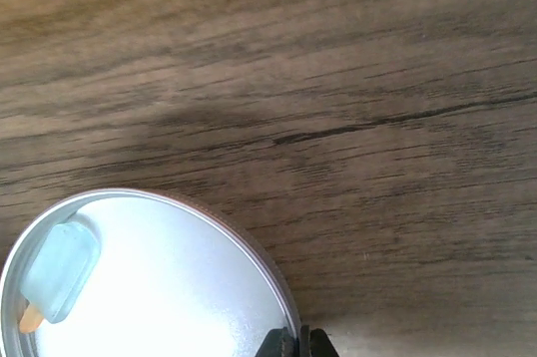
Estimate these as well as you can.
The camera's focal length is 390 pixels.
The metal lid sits 11.3 cm from the camera.
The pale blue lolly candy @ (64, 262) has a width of 1.6 cm.
